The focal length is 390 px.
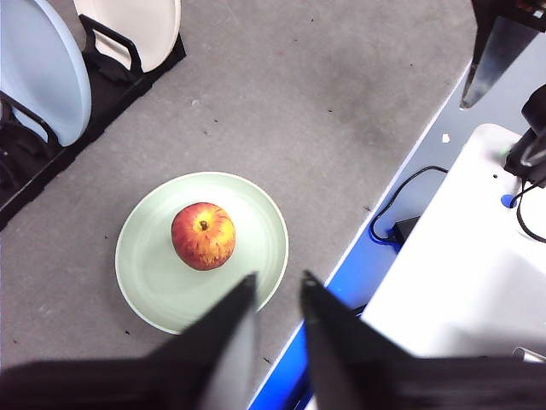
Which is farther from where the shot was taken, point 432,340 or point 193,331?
point 432,340

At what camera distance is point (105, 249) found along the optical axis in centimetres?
48.0

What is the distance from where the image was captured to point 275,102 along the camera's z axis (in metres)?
0.572

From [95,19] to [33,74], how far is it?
0.128 meters

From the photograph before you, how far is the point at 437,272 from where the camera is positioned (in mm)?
459

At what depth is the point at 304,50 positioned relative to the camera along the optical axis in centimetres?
61.5

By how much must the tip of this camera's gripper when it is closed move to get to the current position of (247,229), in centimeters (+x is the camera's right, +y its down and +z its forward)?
(-3.9, 0.3, 34.8)

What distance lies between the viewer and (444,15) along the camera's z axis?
0.645 meters

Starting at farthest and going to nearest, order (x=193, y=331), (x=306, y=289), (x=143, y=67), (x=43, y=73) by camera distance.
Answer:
(x=143, y=67), (x=43, y=73), (x=306, y=289), (x=193, y=331)

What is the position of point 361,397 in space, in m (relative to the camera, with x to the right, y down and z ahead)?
(0.014, 0.033, 0.067)

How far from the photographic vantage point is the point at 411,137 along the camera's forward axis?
54.4 cm

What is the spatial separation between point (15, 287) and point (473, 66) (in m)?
0.528

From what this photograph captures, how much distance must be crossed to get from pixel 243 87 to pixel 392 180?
0.851 ft

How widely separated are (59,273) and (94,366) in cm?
47.9

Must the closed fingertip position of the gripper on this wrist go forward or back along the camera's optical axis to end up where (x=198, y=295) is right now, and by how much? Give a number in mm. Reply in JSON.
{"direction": "forward", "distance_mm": 317}

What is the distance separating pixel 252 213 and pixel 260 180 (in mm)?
53

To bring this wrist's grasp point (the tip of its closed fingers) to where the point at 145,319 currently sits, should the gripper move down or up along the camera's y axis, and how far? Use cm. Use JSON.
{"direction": "down", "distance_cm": 9.8}

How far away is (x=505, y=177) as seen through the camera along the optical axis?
508mm

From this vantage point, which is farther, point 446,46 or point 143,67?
point 446,46

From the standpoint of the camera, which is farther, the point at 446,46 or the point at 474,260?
the point at 446,46

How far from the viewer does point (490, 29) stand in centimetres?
27.3

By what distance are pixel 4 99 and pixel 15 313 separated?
0.871ft

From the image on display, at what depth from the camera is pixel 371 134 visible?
54.7cm

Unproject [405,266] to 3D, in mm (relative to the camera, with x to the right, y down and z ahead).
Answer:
(150, 73, 462)

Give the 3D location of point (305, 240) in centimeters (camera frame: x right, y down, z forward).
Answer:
(3.3, 4.3, 48.1)

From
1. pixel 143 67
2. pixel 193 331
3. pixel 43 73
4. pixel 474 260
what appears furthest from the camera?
pixel 143 67

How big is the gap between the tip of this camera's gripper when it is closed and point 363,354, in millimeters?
57
